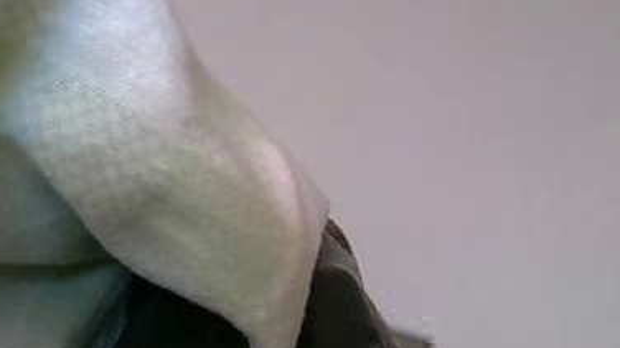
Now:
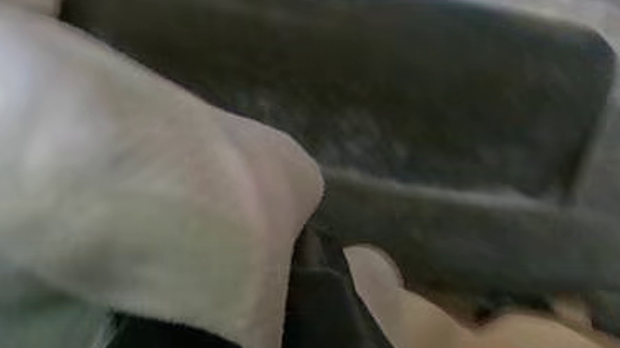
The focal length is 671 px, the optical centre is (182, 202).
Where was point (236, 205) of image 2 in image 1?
moved
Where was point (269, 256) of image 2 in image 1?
moved
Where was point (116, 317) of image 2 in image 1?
on the gripper
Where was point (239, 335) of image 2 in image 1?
moved
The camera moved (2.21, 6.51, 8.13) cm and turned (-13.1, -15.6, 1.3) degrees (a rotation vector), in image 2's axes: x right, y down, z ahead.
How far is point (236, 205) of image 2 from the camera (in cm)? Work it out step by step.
In image 1: it moved, so can't triangulate
Estimated depth ≈ 6.2 cm
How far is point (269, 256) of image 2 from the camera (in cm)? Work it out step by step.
In image 1: it moved, so can't triangulate
Estimated depth ≈ 6.2 cm
